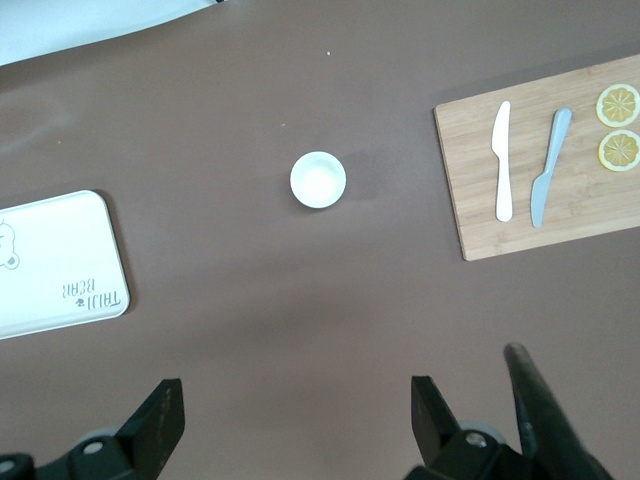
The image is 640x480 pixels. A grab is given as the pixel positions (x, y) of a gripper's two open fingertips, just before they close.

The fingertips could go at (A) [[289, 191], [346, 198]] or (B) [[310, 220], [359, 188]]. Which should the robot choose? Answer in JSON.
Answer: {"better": "A", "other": "slips"}

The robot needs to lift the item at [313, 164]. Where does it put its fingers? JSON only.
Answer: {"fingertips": [[307, 209], [333, 153]]}

